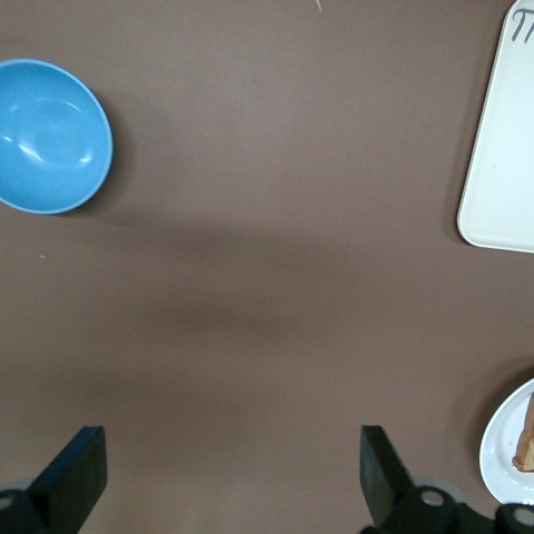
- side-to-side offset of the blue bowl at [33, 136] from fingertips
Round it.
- 22 centimetres left, more or less.
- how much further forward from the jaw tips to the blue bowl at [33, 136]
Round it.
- 27 centimetres more.
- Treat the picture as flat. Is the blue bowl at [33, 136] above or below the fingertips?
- The blue bowl at [33, 136] appears above the fingertips in the picture.
